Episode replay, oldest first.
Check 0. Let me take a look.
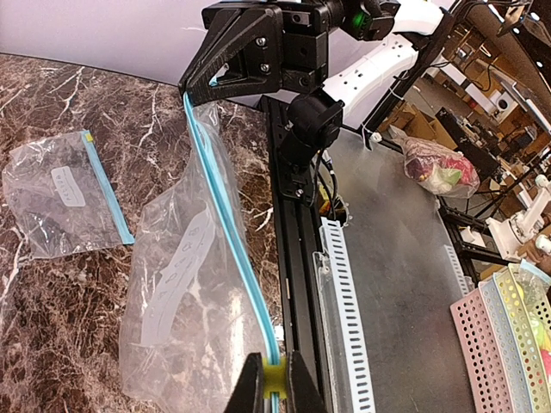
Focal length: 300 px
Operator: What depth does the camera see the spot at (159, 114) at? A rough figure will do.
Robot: Approx. 0.48 meters.
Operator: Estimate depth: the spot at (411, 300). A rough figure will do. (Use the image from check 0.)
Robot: Approx. 0.47 meters.
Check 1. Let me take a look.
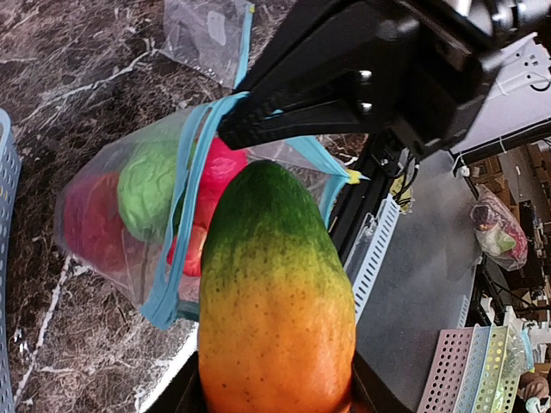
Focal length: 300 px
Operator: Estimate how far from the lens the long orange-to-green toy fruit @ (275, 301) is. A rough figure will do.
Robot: Approx. 0.07 meters.
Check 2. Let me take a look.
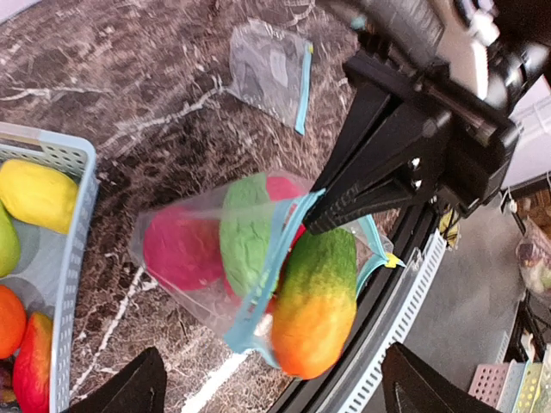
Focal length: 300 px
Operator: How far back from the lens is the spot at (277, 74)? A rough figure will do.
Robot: Approx. 0.41 meters.
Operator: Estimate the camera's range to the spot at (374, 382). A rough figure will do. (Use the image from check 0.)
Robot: Approx. 0.34 meters.
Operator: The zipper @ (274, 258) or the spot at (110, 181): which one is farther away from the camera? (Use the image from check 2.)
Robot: The spot at (110, 181).
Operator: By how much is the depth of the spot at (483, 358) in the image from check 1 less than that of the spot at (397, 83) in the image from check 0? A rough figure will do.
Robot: 0.25 meters.
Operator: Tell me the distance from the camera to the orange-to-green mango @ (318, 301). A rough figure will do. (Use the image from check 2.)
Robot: Approx. 0.17 meters.
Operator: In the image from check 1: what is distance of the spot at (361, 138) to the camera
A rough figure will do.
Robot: Approx. 0.49 meters.
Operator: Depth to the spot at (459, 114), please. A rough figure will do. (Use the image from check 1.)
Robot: Approx. 0.09 meters.
